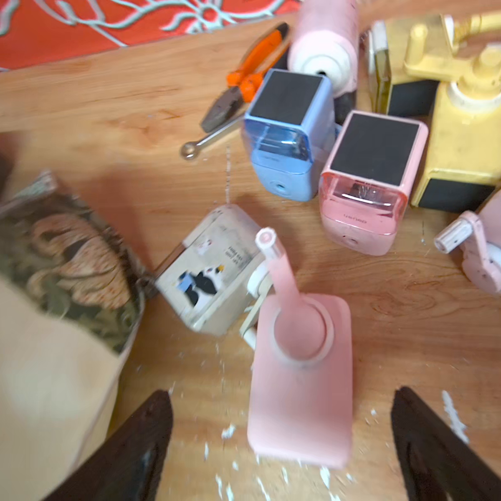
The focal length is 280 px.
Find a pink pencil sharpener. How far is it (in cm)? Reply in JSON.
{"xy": [373, 160], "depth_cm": 17.3}
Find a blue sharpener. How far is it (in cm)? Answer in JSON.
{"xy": [287, 129], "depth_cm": 20.1}
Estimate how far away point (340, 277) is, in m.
0.23
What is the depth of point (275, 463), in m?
0.20
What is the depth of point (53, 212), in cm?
20.7
